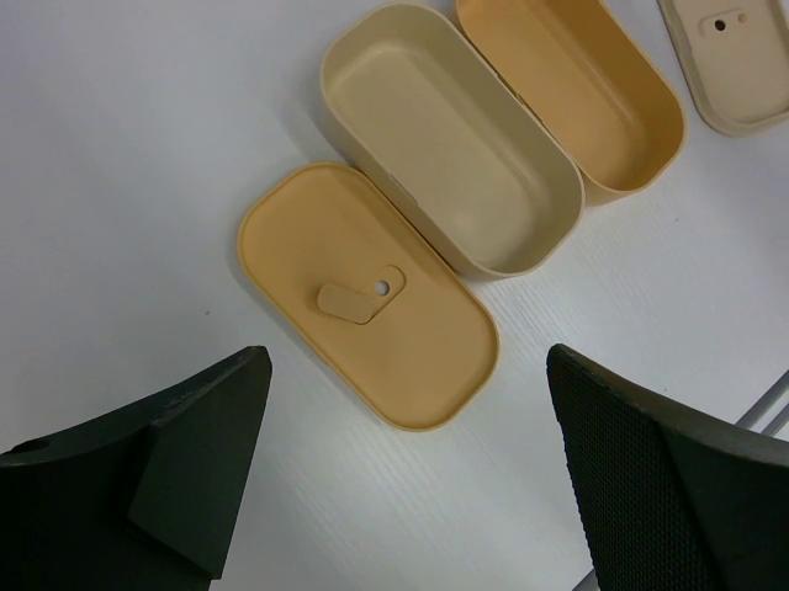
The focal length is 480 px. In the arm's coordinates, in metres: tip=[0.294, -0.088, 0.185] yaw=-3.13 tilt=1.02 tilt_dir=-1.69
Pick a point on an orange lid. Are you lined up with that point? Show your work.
Orange lid: pixel (366, 296)
Where the gripper would land if lowered straight down: (355, 361)
Gap right in the picture ≈ 0.007 m
Gap up in the picture ≈ 0.043 m
Picture right, in the arm's axes = (cos(yaw), sin(yaw)) = (cos(-3.13), sin(-3.13)) = (-1.000, -0.012)
Picture up, in the arm's axes = (-sin(yaw), cos(yaw)) = (0.012, -1.000)
Move = gap right × picture right + gap up × picture up = 0.007 × (-1.000, -0.012) + 0.043 × (0.012, -1.000) = (-0.006, -0.043) m
New position = tip + move = (0.294, -0.088) + (-0.006, -0.043) = (0.288, -0.131) m
Length of the move = √((-0.006)² + (-0.043)²) = 0.043 m
Lined up (within 0.02 m)? 0.043 ≥ 0.02, so no
